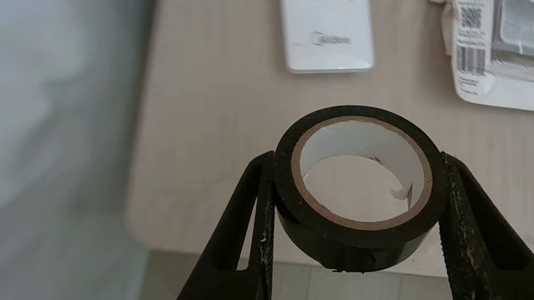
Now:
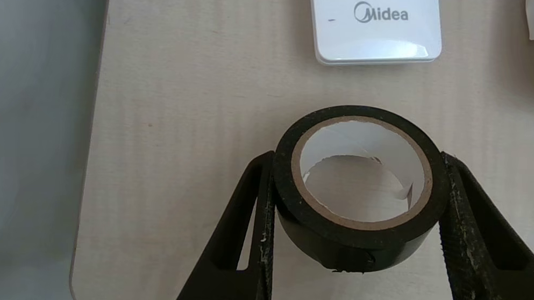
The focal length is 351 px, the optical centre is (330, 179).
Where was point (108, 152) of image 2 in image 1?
[153, 130]
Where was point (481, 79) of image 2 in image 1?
[411, 83]
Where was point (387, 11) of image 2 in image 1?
[334, 37]
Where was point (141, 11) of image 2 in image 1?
[177, 40]
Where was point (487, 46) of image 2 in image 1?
[415, 60]
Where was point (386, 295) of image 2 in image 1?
hidden
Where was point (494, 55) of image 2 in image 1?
[421, 66]
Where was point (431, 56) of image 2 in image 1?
[368, 66]
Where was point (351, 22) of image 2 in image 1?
[311, 45]
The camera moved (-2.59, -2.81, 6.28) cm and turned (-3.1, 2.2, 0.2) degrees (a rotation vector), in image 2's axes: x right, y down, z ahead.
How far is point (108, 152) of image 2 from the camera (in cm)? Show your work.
Match in image 1: (153, 130)
Lens distortion: small
Without the rotation = (153, 130) rotated by (3.1, -2.2, -0.2) degrees = (134, 110)
Shift in y = 110 − 152 = -42 px
Pixels from centre = 110 − 179 = -69 px
Depth = (focal length × move down − pixels from centre × move ahead) ÷ shift = (351 × (-2.81) − (-69) × 6.28) ÷ (-42) = (-986.31 − (-433.32)) ÷ (-42) = -552.99 ÷ (-42) = 13.2 cm
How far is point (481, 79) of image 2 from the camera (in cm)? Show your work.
Match in image 1: (411, 83)
Lens distortion: small
Without the rotation = (411, 83) rotated by (3.1, -2.2, -0.2) degrees = (398, 63)
Shift in x = 398 − 481 = -83 px
Pixels from centre = 398 − 330 = 68 px
Depth = (focal length × move right − pixels from centre × move ahead) ÷ shift = (351 × (-2.59) − 68 × 6.28) ÷ (-83) = (-909.09 − 427.04) ÷ (-83) = -1336.13 ÷ (-83) = 16.1 cm
